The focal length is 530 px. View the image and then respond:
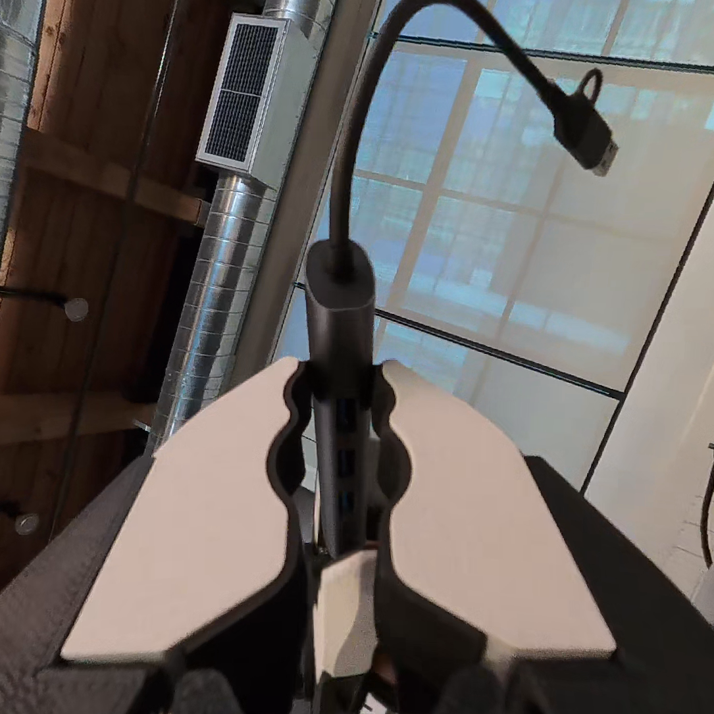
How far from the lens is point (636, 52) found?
274.6 cm

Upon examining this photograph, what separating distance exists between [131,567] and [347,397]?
6.6 centimetres

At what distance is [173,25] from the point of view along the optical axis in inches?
93.65

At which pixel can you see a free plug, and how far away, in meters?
[587, 141], 0.197 meters

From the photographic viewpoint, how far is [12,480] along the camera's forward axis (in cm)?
285.2

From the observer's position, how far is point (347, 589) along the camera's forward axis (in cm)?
15.3

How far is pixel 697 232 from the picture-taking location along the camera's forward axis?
2540 mm

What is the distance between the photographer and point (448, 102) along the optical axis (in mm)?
3142

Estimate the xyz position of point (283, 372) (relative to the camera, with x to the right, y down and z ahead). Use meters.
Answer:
(-0.017, 0.004, 0.120)

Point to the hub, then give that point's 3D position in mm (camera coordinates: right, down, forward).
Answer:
(341, 417), at (-4, 16, 131)

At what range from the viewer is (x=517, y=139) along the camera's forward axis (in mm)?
2979

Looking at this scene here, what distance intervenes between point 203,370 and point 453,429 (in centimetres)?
285.1

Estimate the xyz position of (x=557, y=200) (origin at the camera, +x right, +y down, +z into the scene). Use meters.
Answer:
(1.052, -0.802, 2.873)

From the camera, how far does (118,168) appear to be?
8.333 ft
